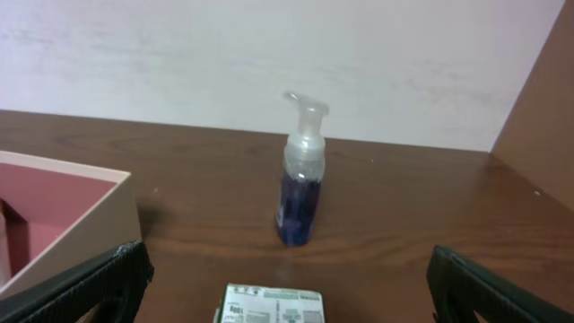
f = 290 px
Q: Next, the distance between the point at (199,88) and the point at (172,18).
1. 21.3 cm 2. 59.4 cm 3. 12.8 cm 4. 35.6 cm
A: 3
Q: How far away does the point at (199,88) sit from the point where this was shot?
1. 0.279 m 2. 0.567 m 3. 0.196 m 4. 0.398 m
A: 2
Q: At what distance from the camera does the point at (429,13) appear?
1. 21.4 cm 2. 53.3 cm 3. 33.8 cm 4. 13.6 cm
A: 2
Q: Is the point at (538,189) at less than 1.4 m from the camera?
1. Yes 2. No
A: 1
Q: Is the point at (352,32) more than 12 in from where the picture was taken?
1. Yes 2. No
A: 1
